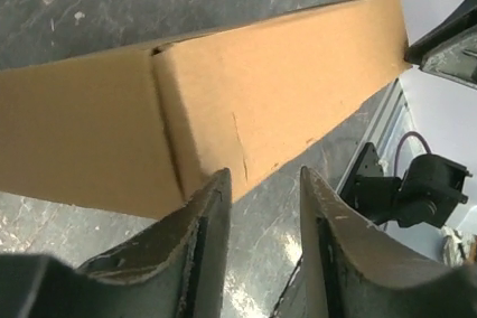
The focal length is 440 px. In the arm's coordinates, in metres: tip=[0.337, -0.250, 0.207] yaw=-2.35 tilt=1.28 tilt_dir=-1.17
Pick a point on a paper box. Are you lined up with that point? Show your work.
Paper box: pixel (124, 129)
Spot straight below the gripper: (10, 196)
Error right in the image ≈ -0.026 m (as if seen from straight overhead; perspective puts the point's pixel right of the landing spot)
Error up in the image ≈ 0.018 m
Image right, in the arm's axes = (cos(yaw), sin(yaw)) = (cos(-2.35), sin(-2.35)) = (-0.703, -0.711)
Image up, in the arm's axes = (-sin(yaw), cos(yaw)) = (0.711, -0.703)
Move = error right × image right + error up × image up = -0.026 × (-0.703, -0.711) + 0.018 × (0.711, -0.703) = (0.031, 0.006) m
Target = tip + move = (0.337, -0.250) + (0.031, 0.006) = (0.368, -0.244) m
Distance to move = √(0.031² + 0.006²) = 0.032 m
Lined up (within 0.02 m)? 0.032 ≥ 0.02, so no
